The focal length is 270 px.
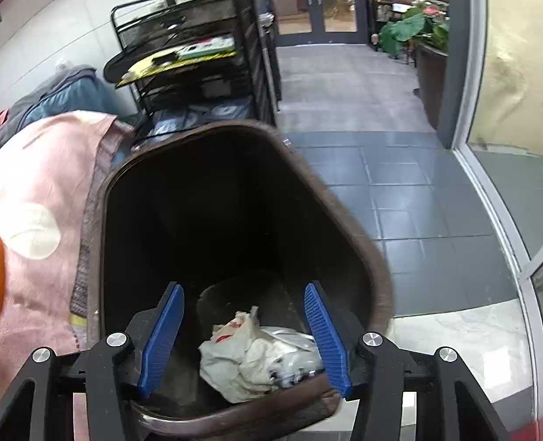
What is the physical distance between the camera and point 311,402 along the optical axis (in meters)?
0.122

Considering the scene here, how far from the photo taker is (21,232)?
0.542ft

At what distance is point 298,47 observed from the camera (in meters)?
3.377

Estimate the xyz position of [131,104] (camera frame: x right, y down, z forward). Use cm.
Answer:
(-71.3, -61.1, 118.1)

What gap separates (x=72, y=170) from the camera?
0.268 m

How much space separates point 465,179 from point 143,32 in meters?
1.459

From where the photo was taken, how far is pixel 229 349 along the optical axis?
1.116 ft

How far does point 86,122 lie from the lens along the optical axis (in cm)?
36.5

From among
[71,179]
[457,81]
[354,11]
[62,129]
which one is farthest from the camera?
[354,11]

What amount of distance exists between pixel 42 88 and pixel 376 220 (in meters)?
1.504

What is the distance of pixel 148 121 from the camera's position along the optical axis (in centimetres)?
76.8

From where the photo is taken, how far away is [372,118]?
175.6 cm

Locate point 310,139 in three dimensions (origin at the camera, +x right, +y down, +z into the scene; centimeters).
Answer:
(23.1, -46.4, 149.7)

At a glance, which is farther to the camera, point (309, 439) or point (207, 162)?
point (309, 439)

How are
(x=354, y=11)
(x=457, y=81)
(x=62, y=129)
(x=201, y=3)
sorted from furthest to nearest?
1. (x=354, y=11)
2. (x=457, y=81)
3. (x=201, y=3)
4. (x=62, y=129)

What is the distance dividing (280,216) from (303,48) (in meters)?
3.869

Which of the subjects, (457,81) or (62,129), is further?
(457,81)

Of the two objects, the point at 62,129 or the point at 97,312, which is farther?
the point at 62,129

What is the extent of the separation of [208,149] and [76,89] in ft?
3.297

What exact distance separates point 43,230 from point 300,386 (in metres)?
0.253

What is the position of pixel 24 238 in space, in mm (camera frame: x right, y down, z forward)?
(-217, 16, 166)

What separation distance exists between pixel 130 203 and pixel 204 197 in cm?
10.5

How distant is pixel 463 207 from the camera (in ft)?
3.231
